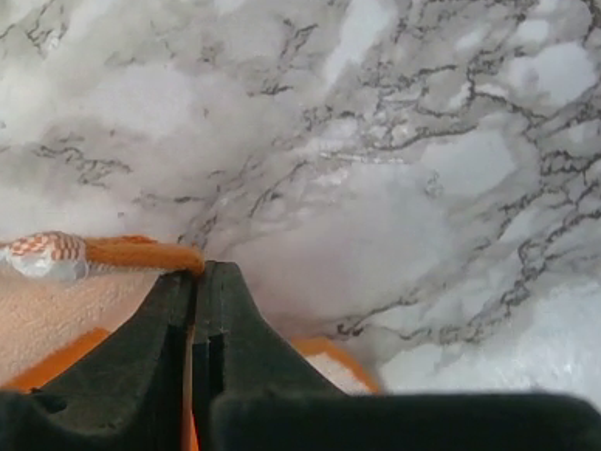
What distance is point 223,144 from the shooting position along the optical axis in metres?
0.256

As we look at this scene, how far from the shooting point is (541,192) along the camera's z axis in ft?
0.809

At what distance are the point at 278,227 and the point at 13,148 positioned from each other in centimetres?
11.4

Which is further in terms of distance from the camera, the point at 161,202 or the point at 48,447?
the point at 161,202

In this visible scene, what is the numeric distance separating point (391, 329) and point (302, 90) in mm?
94

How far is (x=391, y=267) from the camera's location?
0.252 metres

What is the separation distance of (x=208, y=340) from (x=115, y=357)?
0.047 feet

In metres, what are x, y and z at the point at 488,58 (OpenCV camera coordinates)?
(0.067, -0.061, 0.246)

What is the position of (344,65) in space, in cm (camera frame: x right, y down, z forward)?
(1.6, -6.0, 25.1)

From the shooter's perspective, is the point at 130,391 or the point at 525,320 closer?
the point at 130,391

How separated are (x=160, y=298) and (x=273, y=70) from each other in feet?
0.512

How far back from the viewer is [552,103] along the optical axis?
245mm

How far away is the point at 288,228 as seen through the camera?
255 millimetres

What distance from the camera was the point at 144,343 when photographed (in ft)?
0.310

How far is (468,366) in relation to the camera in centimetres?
25.1

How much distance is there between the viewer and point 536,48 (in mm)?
245

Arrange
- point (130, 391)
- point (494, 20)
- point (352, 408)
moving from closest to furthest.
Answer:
point (352, 408)
point (130, 391)
point (494, 20)

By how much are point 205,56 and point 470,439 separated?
0.783 feet

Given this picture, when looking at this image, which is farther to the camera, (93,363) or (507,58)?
(507,58)

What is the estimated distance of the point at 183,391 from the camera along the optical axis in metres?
0.096

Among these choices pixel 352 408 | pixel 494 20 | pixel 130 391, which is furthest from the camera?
pixel 494 20

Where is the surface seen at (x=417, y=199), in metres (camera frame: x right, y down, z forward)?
(0.042, -0.010, 0.250)

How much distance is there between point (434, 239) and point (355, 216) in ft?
0.097
